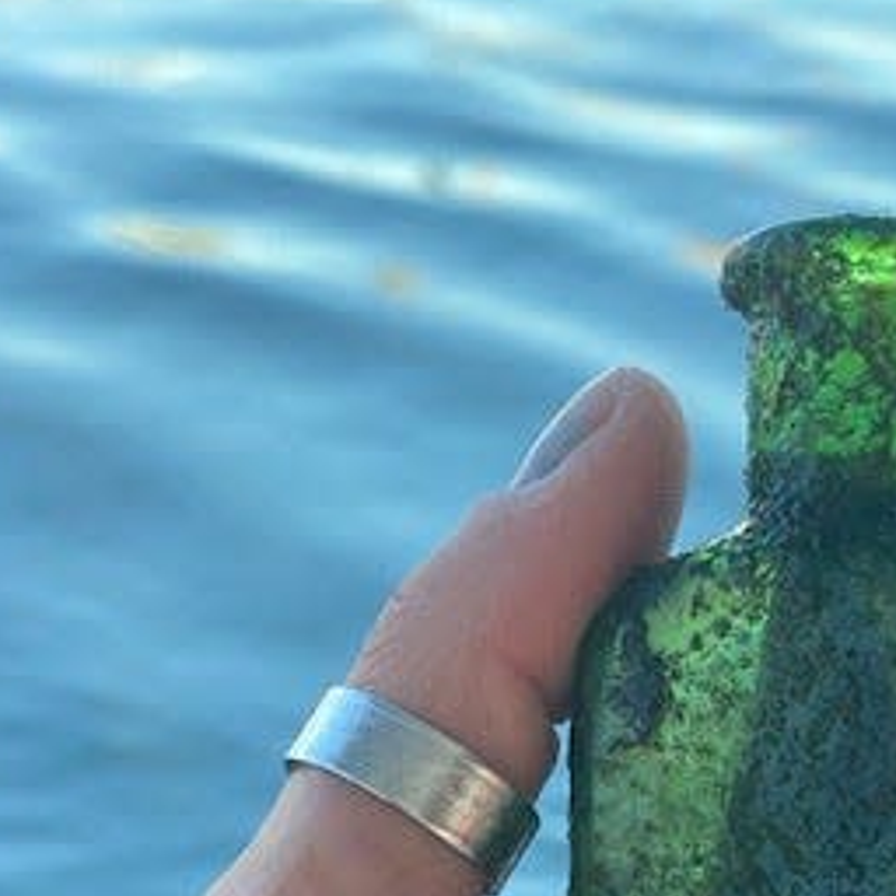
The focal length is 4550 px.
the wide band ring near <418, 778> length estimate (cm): 2.3
